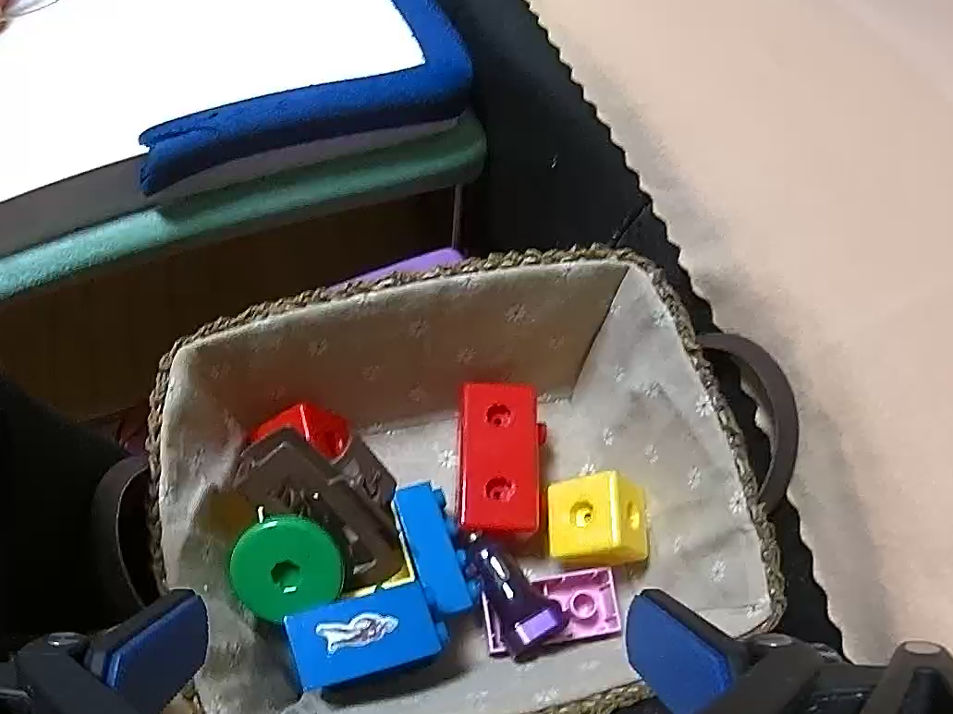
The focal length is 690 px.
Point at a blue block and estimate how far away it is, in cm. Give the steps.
Pixel: (426, 526)
Edge pixels: (410, 485), (459, 612)
Apparent size = √((459 − 410)² + (612 − 485)²) = 136 px
Physical size ≈ 6.2 cm
Depth = focal length × physical size ÷ apparent size = 690 × 6.2 ÷ 136 = 31.5 cm
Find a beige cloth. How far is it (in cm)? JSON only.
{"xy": [888, 141], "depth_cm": 27.1}
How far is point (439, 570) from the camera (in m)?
0.302
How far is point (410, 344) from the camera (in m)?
0.318
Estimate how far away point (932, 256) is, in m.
0.242
